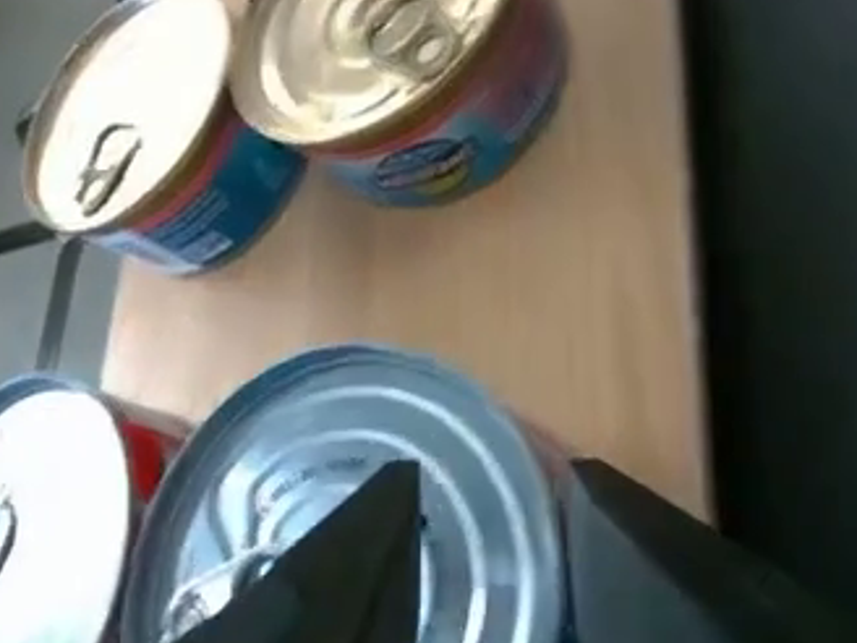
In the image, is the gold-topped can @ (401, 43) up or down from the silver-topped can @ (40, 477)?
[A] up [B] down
[A]
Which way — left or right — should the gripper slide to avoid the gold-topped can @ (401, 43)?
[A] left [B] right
[B]
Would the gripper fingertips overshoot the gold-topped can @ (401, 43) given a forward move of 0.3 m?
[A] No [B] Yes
[B]
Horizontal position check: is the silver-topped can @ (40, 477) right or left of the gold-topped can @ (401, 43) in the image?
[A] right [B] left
[B]
